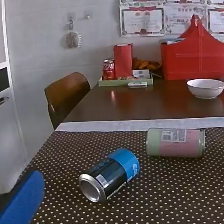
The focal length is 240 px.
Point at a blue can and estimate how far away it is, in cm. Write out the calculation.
Pixel: (110, 179)
Endpoints: (99, 161), (119, 190)
Size in pixels = sqrt((119 - 99)**2 + (190 - 161)**2) = 35 px
Actual size ~ 6.6 cm
Depth = focal length * actual size / size in pixels = 240 * 6.6 / 35 = 45.3 cm
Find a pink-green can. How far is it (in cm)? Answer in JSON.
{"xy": [174, 142], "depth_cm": 54.2}
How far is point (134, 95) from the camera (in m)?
1.10
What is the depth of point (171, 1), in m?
1.44
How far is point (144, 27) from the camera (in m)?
1.50
